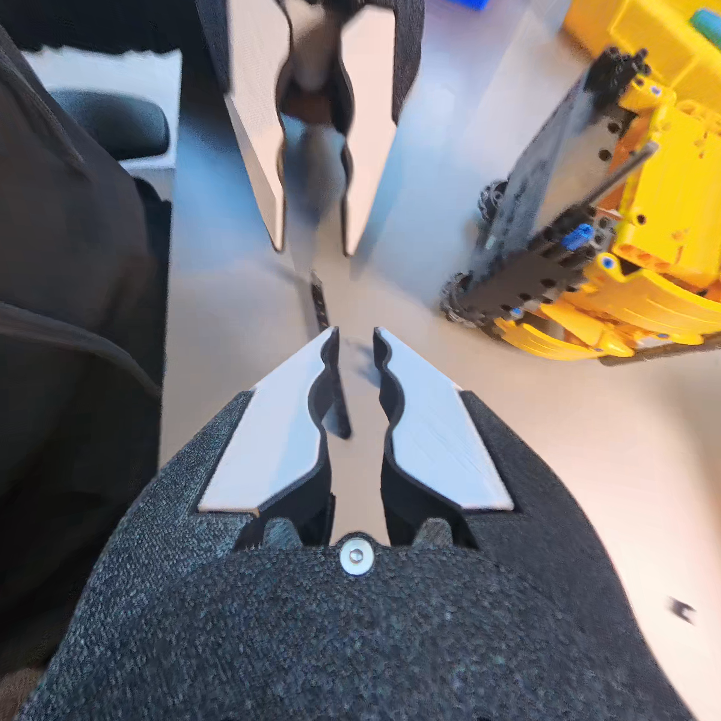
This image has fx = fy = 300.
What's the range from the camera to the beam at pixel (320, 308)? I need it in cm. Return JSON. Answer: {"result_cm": 20.4}
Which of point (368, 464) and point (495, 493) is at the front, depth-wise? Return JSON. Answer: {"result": "point (495, 493)"}
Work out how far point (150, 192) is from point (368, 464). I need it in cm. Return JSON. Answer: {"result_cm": 30.8}
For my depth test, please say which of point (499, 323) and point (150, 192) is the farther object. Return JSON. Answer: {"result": "point (150, 192)"}
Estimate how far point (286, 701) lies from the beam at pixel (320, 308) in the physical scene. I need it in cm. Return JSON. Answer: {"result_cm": 18.5}
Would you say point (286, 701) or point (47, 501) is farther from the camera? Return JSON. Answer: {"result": "point (47, 501)"}
